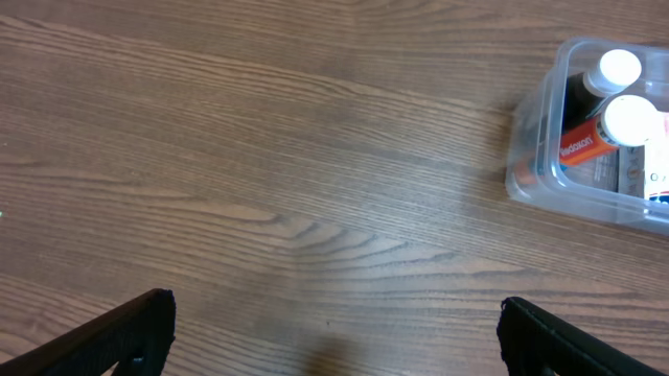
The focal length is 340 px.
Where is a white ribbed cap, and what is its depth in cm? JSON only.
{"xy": [614, 73], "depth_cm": 24.9}
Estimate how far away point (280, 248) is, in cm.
34.1
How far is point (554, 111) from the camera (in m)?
0.262
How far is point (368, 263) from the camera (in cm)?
33.6
